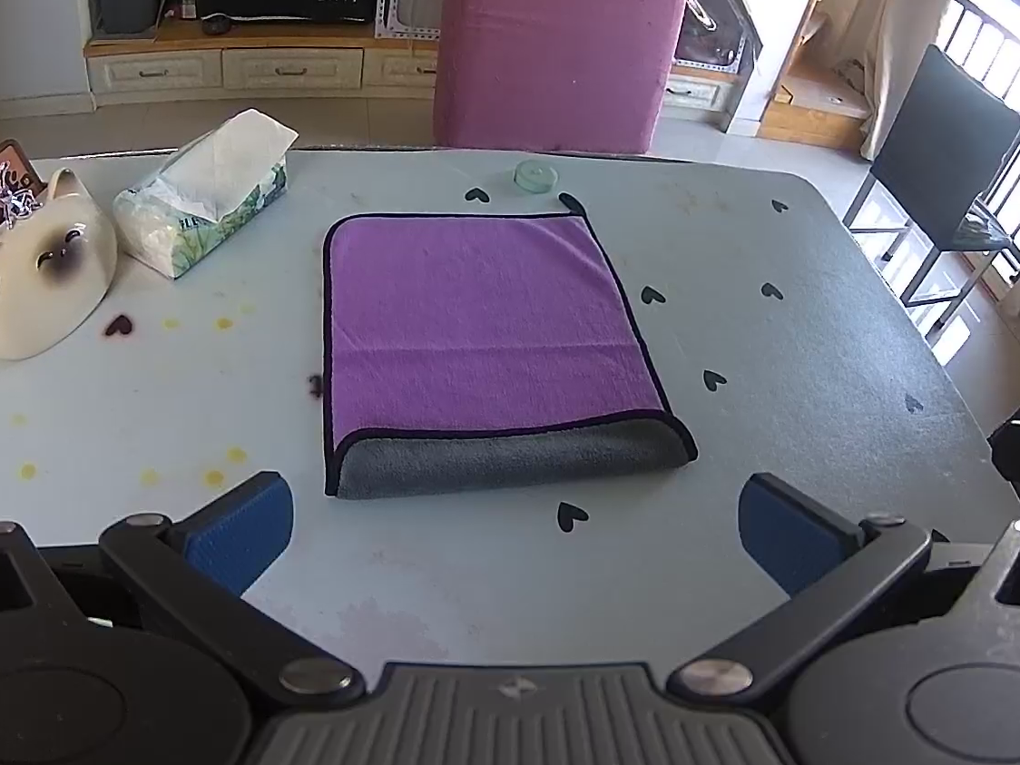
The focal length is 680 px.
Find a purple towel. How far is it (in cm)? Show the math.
Position in the image: (477, 326)
Edges: (323, 359), (644, 344)
Size in the image = sqrt((644 - 323)^2 + (359 - 344)^2) = 321 px
Real size ≈ 29.6 cm
Depth = focal length * real size / size in the image = 680 * 29.6 / 321 = 62.7 cm
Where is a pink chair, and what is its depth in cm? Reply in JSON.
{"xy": [557, 35], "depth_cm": 192.8}
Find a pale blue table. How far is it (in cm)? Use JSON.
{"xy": [790, 311], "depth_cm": 72.0}
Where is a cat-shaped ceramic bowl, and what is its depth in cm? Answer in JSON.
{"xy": [32, 276], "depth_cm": 45.2}
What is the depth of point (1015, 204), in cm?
220.6
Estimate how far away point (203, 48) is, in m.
1.939
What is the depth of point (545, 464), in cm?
51.3
